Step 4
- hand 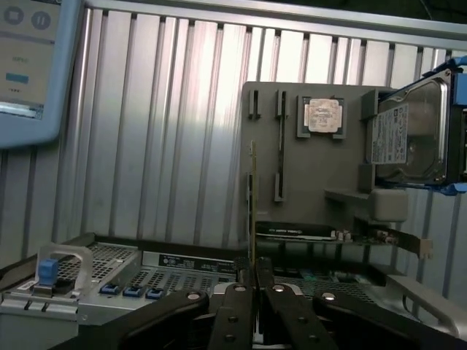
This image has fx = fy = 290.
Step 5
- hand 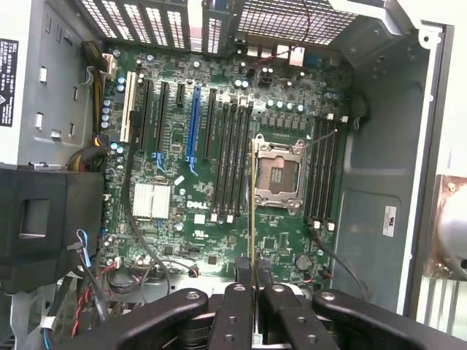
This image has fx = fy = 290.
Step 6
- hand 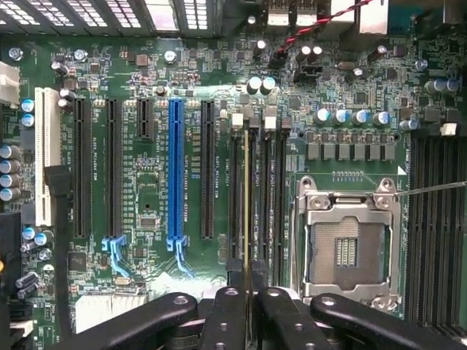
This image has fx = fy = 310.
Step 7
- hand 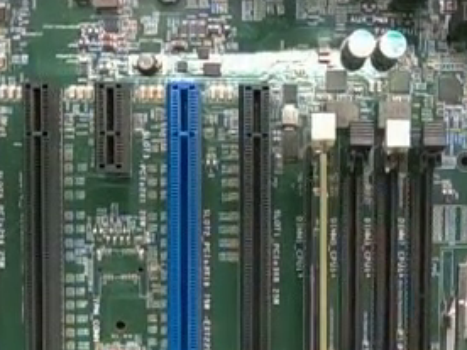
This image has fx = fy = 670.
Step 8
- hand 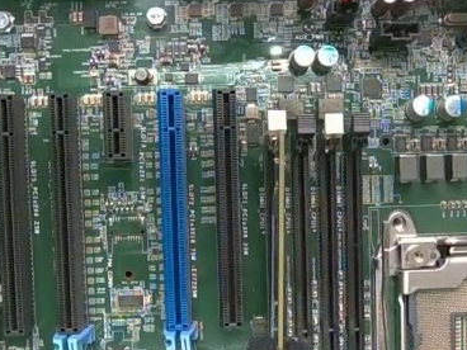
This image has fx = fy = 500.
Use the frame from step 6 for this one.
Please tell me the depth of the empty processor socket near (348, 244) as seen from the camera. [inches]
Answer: About 8.5 in from the camera.
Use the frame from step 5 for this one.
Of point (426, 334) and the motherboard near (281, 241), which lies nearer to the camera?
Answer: It looks like point (426, 334) is nearer.
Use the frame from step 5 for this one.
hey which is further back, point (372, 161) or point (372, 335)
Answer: Point (372, 161) lies farther out.
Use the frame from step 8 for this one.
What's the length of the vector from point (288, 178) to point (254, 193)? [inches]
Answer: It comes to 0.6 in.
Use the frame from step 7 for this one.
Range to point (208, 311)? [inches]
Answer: 7.7 in, roughly.
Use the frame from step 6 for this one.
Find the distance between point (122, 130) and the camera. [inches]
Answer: 8.0 in.
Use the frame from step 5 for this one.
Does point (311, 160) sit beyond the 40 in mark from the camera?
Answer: No.
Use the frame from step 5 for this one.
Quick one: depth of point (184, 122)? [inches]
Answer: 14.6 in.
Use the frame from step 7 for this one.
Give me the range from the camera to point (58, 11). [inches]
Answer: The camera is 8.0 in from point (58, 11).
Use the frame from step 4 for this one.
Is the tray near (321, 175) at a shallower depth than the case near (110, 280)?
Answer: No.
